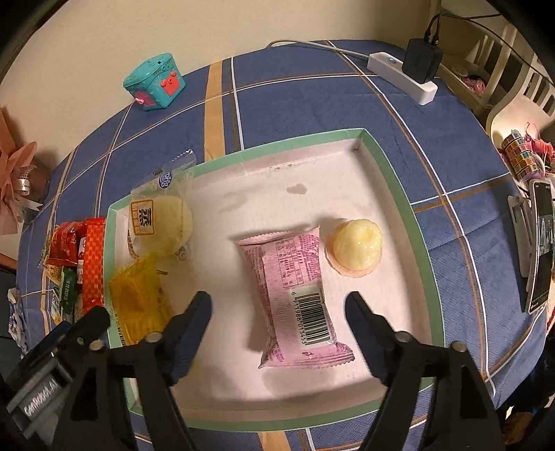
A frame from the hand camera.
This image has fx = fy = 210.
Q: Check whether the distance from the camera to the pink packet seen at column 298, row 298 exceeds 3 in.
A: yes
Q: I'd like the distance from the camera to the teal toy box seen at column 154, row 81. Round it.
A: 9 in
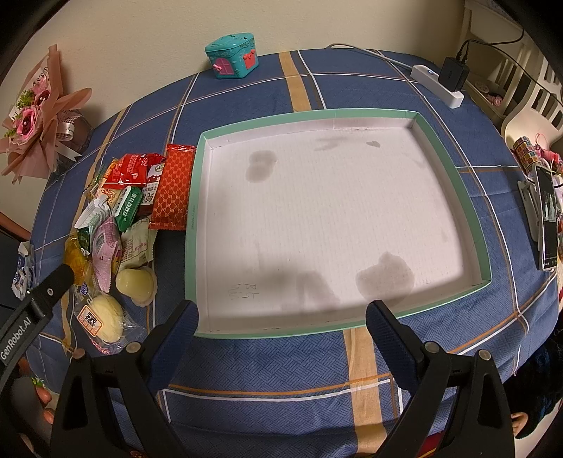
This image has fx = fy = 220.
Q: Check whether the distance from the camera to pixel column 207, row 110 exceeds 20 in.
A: no
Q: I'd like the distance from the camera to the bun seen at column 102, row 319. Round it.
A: 6 in
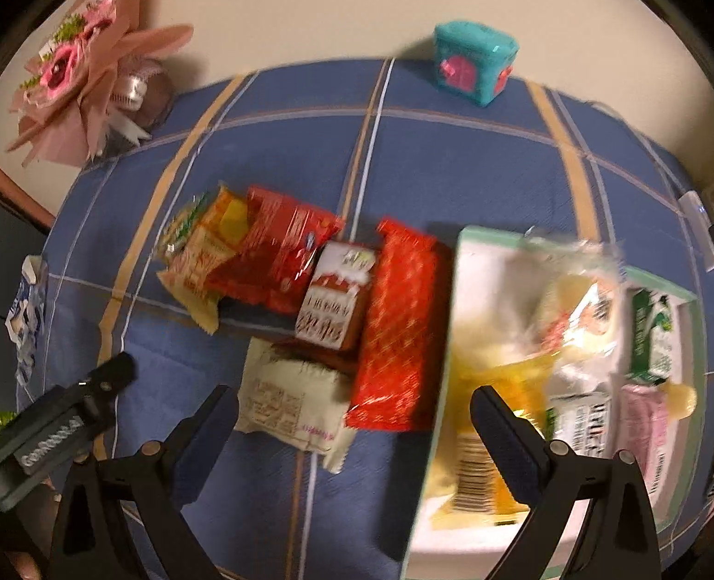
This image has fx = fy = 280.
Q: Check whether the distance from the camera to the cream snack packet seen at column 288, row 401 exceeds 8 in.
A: no
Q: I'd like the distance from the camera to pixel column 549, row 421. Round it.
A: 5 in
